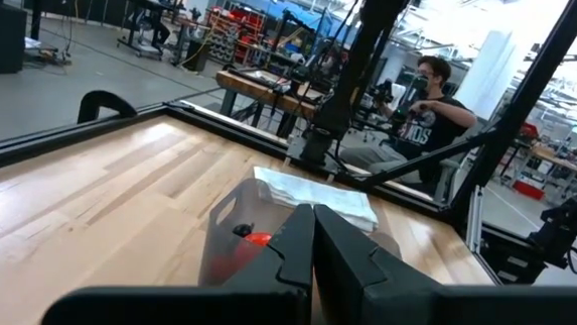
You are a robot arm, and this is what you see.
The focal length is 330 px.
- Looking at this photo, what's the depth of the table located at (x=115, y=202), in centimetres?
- 39.7 centimetres.
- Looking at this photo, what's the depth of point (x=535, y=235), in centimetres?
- 80.6 centimetres.
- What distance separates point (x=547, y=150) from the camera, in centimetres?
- 437.5 centimetres.
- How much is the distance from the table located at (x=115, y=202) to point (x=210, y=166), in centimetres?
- 21.4 centimetres.
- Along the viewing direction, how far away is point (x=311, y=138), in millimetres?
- 756 millimetres.
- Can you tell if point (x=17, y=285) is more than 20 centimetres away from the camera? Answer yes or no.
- Yes.
